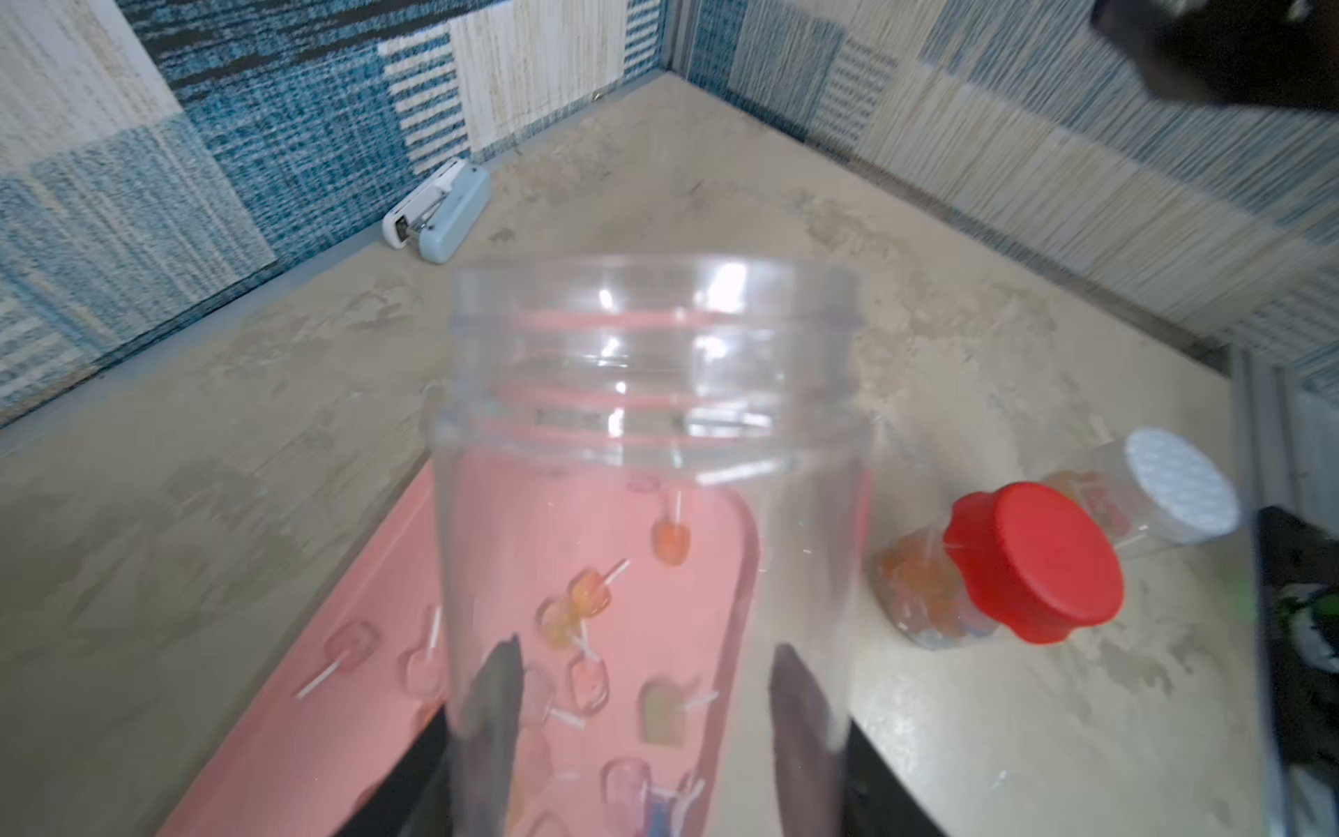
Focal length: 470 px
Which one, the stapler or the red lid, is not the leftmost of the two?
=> The red lid
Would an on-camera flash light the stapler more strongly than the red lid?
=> No
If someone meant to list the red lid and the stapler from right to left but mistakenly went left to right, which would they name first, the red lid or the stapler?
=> The stapler
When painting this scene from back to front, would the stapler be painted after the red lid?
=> No
